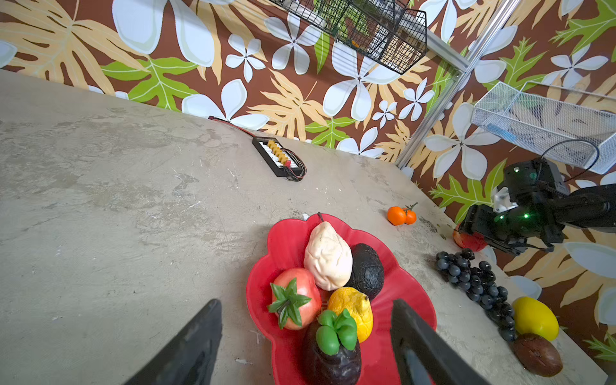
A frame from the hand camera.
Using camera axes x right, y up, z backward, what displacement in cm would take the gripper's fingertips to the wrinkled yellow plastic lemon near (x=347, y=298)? (4.9, -7.0, -16.4)
